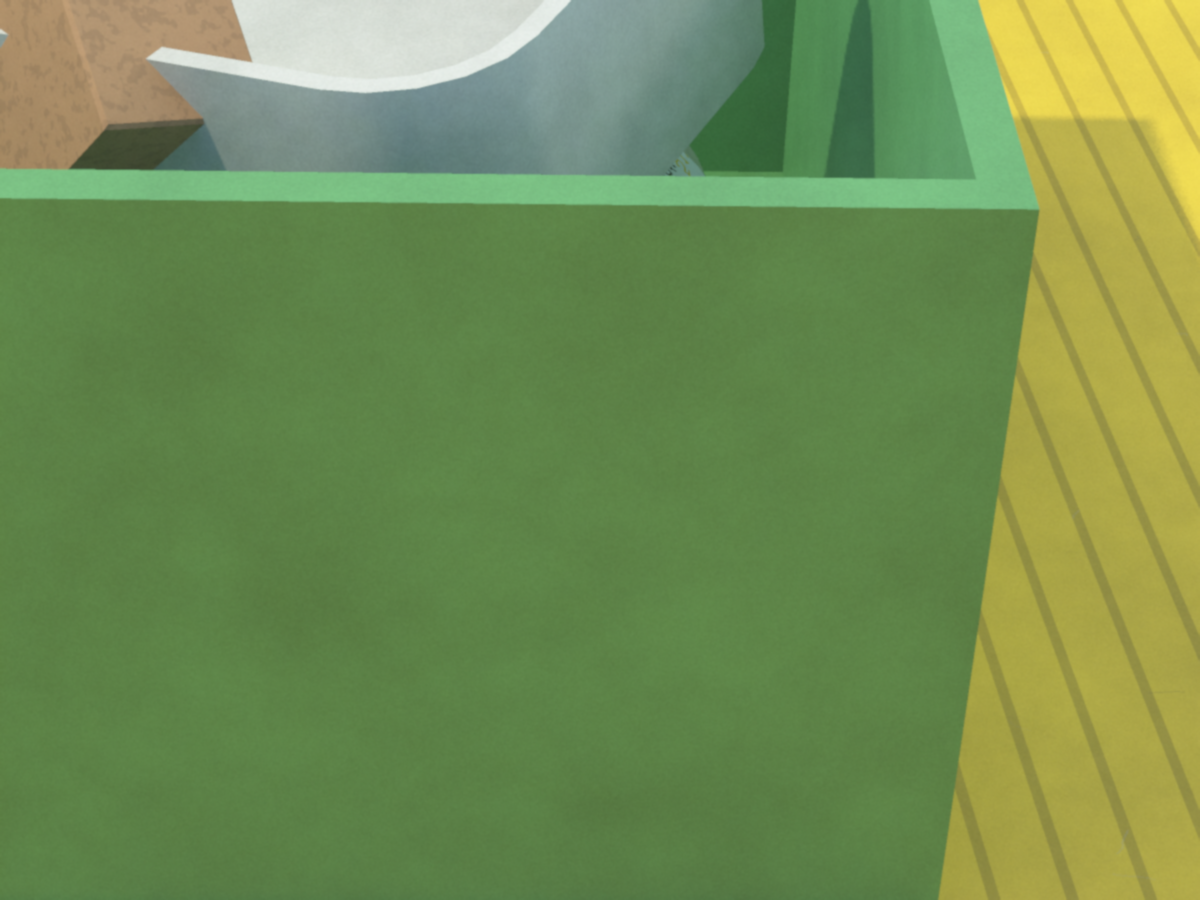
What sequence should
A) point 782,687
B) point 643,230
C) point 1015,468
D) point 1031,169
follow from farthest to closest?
point 1031,169
point 1015,468
point 782,687
point 643,230

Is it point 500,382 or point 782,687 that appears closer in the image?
point 500,382

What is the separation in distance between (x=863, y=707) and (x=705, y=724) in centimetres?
3.1

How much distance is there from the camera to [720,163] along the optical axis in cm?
78.6

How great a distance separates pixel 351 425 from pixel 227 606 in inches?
1.92

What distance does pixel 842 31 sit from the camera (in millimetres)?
650

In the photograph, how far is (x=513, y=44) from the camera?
493 millimetres

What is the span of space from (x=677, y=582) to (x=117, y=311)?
116 mm

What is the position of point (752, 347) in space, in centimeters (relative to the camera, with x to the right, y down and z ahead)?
(2.7, -1.8, 47.2)

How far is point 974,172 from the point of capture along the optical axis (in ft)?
1.526

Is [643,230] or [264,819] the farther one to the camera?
[264,819]

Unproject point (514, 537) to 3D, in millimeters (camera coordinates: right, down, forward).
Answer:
(-16, 16, 496)

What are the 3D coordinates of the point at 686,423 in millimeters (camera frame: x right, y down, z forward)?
(15, -5, 481)

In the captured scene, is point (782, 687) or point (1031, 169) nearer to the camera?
point (782, 687)

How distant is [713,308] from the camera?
1.530 feet

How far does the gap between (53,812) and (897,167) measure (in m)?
0.216

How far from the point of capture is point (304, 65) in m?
0.605

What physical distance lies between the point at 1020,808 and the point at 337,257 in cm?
21.4

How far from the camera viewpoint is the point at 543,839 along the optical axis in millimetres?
543

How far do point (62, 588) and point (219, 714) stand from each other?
0.042 m

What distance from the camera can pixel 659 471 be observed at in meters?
0.487

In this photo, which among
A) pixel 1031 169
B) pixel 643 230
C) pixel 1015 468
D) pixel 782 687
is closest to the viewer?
pixel 643 230

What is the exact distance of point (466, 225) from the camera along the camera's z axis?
0.455m
